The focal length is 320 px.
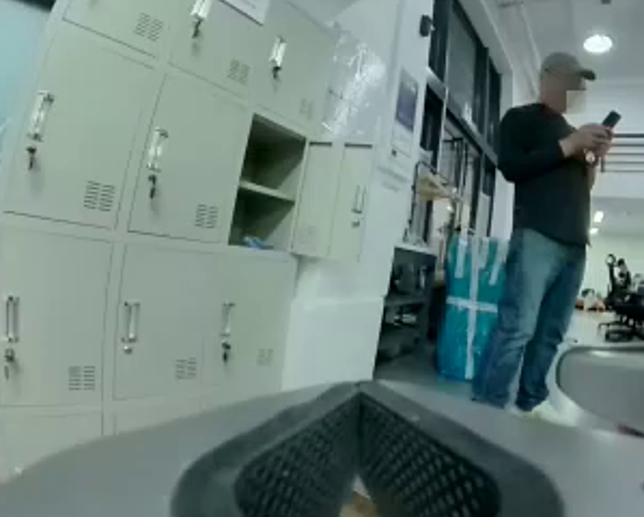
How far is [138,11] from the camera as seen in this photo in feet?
2.094

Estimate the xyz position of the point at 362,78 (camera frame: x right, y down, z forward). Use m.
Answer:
(0.181, -0.839, 1.368)

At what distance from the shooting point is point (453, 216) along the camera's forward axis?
365.7 centimetres

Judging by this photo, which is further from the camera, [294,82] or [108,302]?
[294,82]

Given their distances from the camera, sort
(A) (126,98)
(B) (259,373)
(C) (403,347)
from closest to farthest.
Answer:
(A) (126,98) → (B) (259,373) → (C) (403,347)

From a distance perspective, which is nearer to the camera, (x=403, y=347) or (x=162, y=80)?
(x=162, y=80)

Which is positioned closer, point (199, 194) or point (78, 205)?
point (78, 205)

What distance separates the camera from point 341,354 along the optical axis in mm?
1321

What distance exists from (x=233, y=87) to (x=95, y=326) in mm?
751

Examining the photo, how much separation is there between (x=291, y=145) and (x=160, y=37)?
0.635m

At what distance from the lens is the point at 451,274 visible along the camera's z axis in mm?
1904

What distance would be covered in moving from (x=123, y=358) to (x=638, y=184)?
714.3 cm

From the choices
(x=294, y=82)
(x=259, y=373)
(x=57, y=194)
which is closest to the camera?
(x=57, y=194)

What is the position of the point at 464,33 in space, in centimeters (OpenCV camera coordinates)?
(203.0, -326.9, 379.2)

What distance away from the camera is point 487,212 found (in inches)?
199.98

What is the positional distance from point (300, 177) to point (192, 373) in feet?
2.423

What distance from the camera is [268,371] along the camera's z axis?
1.150 m

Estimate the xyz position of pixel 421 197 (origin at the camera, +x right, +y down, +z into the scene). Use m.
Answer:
(0.973, -0.600, 3.052)

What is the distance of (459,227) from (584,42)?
4.397 m

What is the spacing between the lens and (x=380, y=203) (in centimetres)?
137.7

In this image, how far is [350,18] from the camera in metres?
1.753

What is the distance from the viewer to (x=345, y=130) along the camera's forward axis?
1364 millimetres

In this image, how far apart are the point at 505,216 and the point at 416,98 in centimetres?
385.2
